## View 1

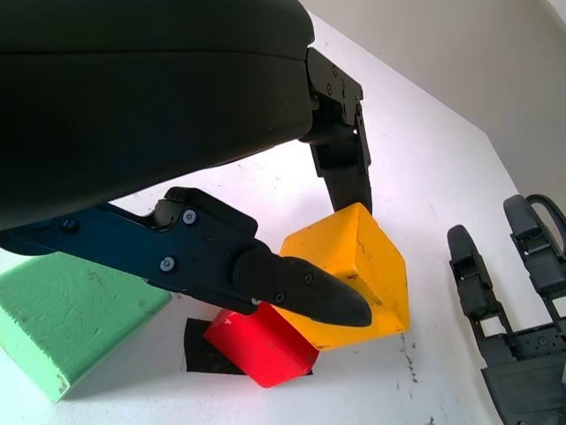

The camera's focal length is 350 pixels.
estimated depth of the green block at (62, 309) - 11.6 cm
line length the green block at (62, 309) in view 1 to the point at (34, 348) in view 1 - 1.3 cm
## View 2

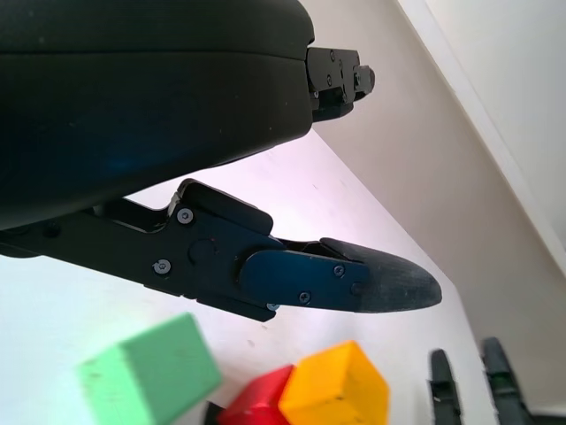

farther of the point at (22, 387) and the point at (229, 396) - The point at (229, 396)
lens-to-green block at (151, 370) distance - 16.6 cm
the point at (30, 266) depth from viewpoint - 19.6 cm
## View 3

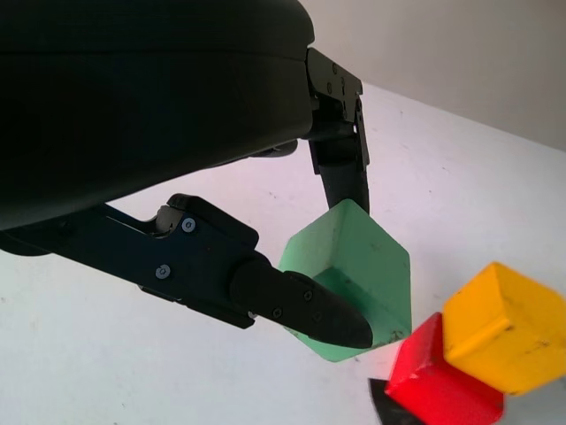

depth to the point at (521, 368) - 17.2 cm
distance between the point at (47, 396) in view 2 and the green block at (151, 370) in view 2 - 5.7 cm
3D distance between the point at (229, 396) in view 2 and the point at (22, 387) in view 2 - 12.9 cm
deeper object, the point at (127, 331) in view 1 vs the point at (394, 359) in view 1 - The point at (394, 359) in view 1
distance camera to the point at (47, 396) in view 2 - 17.2 cm
